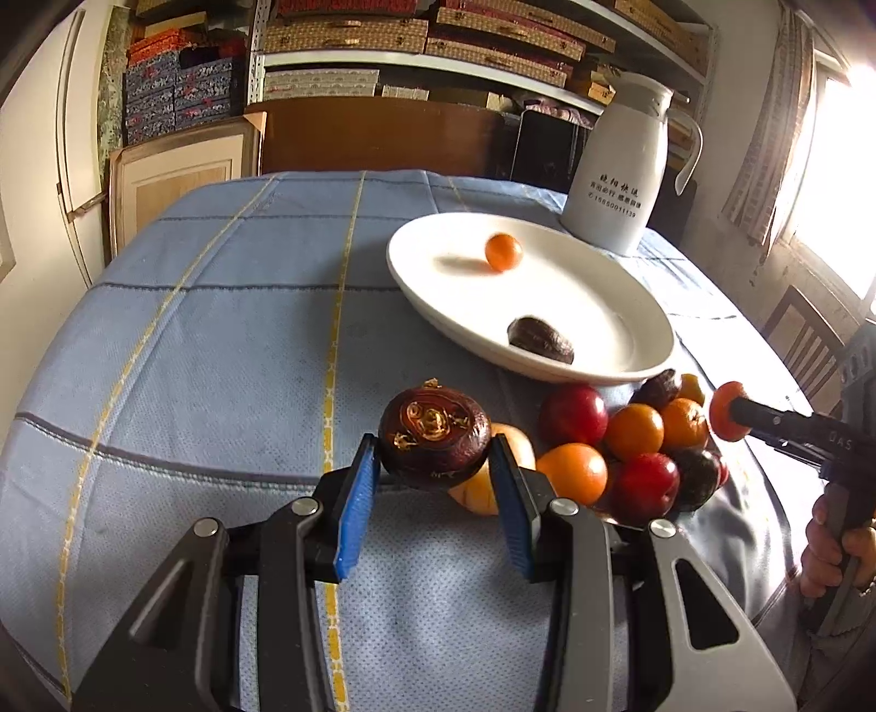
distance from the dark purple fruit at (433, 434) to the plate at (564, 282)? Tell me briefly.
Around 27.3 cm.
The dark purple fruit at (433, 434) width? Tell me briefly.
3.9 cm, roughly.
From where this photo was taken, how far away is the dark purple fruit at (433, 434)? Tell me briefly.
Its depth is about 11.1 cm.
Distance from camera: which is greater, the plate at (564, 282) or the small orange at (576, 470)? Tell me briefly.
The plate is further away.
